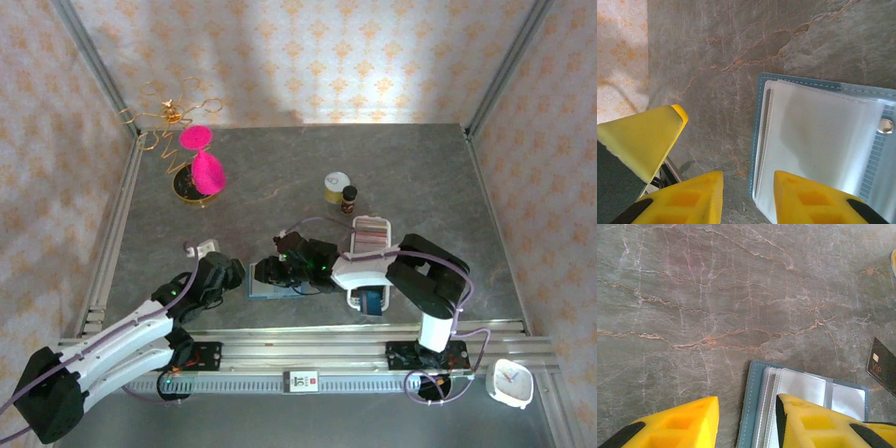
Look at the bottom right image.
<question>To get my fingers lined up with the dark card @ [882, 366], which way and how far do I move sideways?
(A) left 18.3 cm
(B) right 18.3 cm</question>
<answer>B</answer>
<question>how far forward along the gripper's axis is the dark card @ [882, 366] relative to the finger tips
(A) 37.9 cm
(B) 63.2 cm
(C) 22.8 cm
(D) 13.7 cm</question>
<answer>D</answer>
